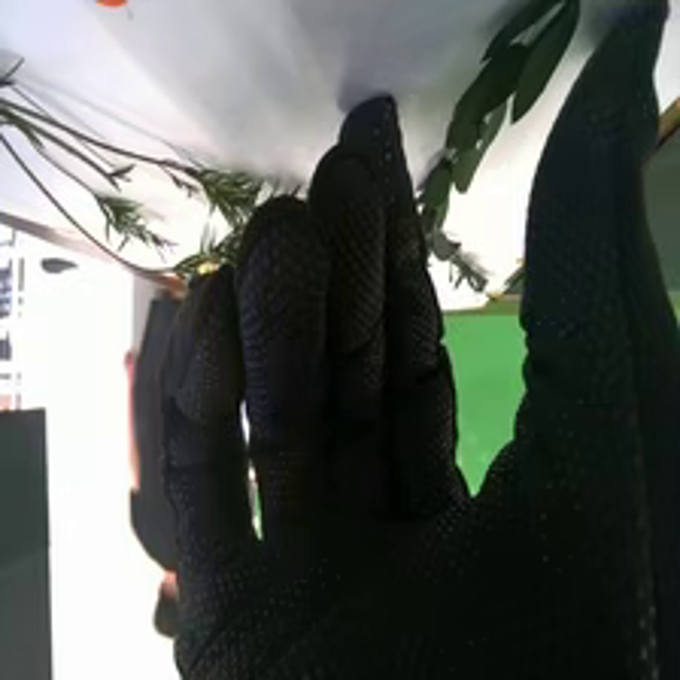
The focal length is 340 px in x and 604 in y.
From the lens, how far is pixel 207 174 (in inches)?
5.95

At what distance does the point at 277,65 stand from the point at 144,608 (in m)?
3.167

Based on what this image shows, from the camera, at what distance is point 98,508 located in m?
2.651

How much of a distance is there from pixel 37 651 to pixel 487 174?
88.2cm

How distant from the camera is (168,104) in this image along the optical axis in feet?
0.384

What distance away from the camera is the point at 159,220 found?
187mm

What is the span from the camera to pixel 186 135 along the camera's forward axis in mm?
130

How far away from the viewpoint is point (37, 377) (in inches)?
106.17

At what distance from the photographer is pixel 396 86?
0.359 ft

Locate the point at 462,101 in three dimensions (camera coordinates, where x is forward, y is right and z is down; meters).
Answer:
(0.114, 0.040, -0.044)

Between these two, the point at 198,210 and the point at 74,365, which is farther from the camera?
the point at 74,365

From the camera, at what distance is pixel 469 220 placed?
0.659 feet

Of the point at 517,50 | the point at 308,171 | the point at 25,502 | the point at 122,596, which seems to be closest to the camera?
the point at 517,50

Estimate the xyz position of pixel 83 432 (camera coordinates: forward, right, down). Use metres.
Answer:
(2.676, -2.046, 0.420)

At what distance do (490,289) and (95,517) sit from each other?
10.521ft

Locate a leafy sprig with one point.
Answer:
(481, 113)

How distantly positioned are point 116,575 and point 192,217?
123.77 inches

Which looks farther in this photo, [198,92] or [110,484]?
[110,484]
